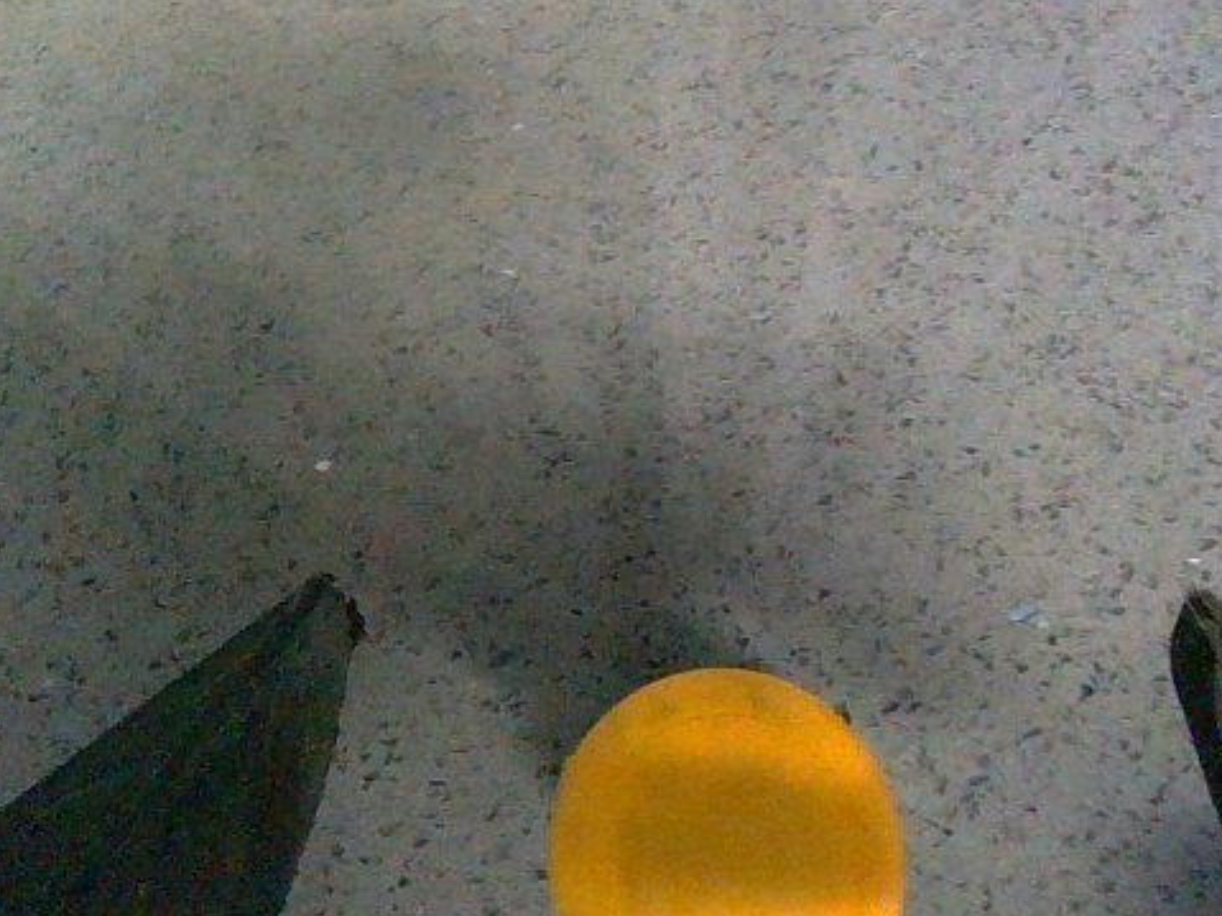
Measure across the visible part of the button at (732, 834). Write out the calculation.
True size ≈ 3.7 cm
Endpoints: (549, 834), (901, 834)
Apparent size = 901 - 549 = 352 px
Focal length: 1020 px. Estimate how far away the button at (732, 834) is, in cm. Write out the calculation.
Distance = focal length × true size / apparent size = 1020 × 3.7 / 352 = 10.7 cm
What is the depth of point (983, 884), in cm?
17.0
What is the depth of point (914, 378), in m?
0.212
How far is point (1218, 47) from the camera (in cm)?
24.6
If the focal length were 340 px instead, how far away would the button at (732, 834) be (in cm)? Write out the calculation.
Distance = focal length × true size / apparent size = 340 × 3.7 / 352 = 3.6 cm
